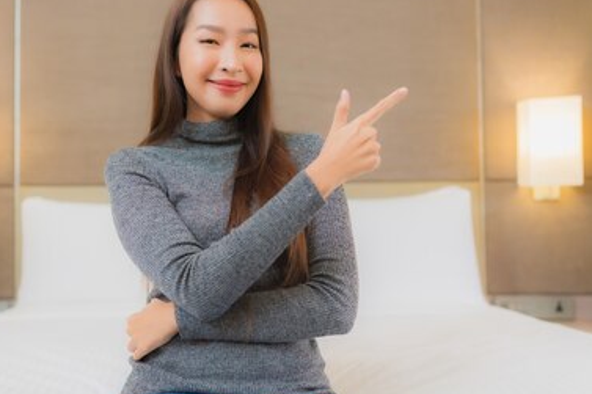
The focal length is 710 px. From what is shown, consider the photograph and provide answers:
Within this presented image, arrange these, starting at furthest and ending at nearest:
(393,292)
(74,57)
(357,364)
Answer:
(74,57) > (393,292) > (357,364)

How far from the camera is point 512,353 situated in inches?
65.2

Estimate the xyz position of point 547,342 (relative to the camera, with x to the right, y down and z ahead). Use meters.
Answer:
(0.61, 0.35, 1.77)

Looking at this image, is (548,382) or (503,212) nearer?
(548,382)

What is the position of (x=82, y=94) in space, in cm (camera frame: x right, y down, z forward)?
(-85, -41, 281)

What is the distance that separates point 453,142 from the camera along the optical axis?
9.58 ft

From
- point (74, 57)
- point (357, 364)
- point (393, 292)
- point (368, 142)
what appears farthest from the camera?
point (74, 57)

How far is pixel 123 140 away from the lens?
2.83m

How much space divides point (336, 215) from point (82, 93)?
1855 mm

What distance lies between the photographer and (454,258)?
2474mm

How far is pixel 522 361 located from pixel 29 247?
171cm

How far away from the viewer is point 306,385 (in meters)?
1.17

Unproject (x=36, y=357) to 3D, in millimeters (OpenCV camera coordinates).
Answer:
(-628, 388, 1687)

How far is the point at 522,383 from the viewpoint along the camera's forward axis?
140cm

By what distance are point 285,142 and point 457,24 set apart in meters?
1.80

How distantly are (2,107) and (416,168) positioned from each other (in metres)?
1.67

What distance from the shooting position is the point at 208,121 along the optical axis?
139 centimetres

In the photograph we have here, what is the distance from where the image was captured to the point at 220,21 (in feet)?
4.30

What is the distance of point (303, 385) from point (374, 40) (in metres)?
2.02

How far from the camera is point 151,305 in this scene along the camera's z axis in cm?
120

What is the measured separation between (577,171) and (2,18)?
7.56 ft

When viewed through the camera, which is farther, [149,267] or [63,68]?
[63,68]

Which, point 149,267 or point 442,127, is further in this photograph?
point 442,127
